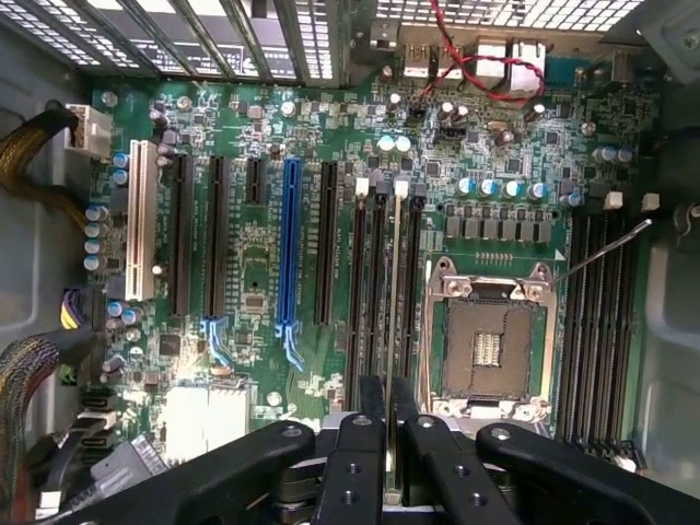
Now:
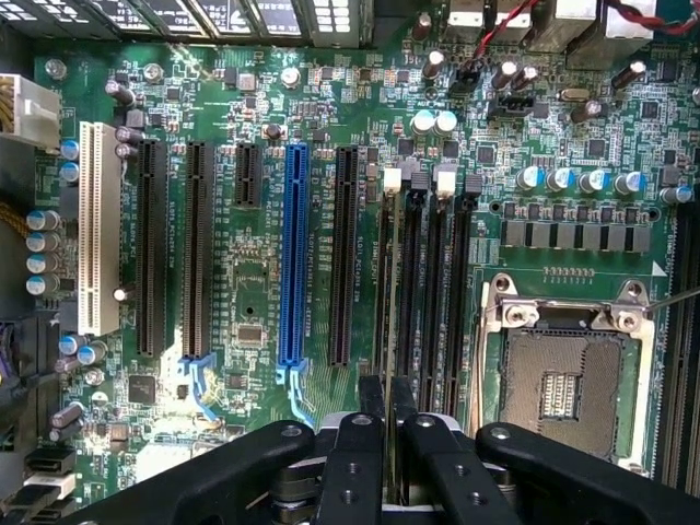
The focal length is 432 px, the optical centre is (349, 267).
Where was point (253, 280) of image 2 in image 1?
[257, 261]
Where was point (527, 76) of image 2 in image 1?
[461, 112]
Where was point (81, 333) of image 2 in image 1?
[127, 298]
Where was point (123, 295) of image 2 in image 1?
[159, 270]
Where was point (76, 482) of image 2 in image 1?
[116, 418]
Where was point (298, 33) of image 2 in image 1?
[294, 76]
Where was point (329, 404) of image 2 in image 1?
[314, 357]
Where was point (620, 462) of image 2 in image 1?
[533, 399]
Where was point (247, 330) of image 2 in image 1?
[253, 299]
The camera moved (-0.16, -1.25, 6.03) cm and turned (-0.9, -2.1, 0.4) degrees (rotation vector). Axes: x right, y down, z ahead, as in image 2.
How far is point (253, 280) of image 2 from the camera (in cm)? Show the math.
In image 1: (257, 261)
Lens distortion: small
Corrected for the turn = (257, 261) rotated by (0.9, 2.1, -0.4) degrees = (273, 255)
Shift in y = 255 - 280 = -25 px
Pixels from centre = 255 - 267 = -12 px
Depth = (focal length × move down - pixels from centre × move ahead) / shift = (432 × (-1.25) - (-12) × 6.03) / (-25) = (-540 - (-72.36)) / (-25) = -467.64 / (-25) = 18.7 cm
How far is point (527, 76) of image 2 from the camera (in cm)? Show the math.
In image 1: (461, 112)
Lens distortion: small
Corrected for the turn = (461, 112) rotated by (0.9, 2.1, -0.4) degrees = (478, 102)
Shift in x = 478 - 527 = -49 px
Pixels from centre = 478 - 349 = 129 px
Depth = (focal length × move right - pixels from centre × move ahead) / shift = (432 × (-0.16) - 129 × 6.03) / (-49) = (-69.12 - 777.87) / (-49) = -846.99 / (-49) = 17.3 cm
